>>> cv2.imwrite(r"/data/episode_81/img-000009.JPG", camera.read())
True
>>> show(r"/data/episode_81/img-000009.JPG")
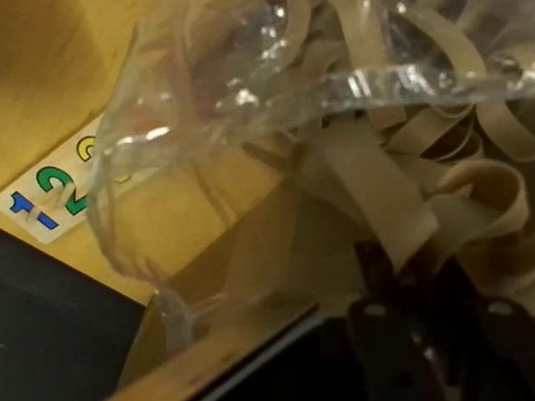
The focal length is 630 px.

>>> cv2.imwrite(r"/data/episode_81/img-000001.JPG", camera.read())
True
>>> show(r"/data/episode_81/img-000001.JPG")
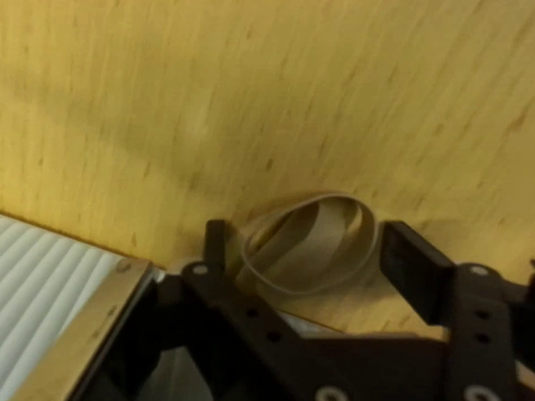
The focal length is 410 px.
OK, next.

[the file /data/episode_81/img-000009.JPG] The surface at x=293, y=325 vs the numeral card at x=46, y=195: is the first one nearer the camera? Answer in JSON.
{"value": true}

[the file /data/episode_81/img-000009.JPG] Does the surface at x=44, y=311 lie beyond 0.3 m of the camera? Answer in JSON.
{"value": true}

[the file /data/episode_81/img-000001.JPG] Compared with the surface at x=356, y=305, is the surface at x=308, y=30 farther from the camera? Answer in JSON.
{"value": false}

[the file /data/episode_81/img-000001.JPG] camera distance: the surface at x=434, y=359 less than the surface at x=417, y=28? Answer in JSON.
{"value": true}

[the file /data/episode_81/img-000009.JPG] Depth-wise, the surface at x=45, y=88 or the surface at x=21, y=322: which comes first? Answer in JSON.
{"value": "surface at x=45, y=88"}

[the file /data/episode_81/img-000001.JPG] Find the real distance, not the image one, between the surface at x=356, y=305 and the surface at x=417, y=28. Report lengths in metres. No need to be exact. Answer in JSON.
{"value_m": 0.11}

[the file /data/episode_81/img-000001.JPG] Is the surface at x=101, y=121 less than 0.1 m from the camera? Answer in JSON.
{"value": false}

